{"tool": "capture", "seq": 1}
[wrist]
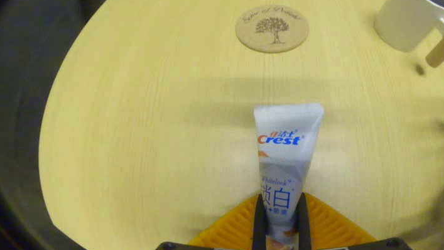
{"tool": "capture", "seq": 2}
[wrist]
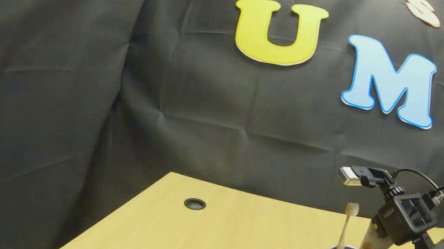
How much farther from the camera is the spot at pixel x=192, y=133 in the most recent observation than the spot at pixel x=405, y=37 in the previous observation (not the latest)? 26.6 inches
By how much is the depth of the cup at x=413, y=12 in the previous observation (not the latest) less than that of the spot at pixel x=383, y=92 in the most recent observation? 20.8 inches
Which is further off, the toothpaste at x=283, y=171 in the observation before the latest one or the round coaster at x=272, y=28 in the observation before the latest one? the round coaster
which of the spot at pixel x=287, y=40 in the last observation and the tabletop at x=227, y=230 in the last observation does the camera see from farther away the spot at pixel x=287, y=40 in the last observation
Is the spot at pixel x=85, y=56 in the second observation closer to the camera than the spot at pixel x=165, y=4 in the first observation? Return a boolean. false
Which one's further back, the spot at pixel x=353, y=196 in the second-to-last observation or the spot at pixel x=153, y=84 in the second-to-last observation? the spot at pixel x=153, y=84 in the second-to-last observation
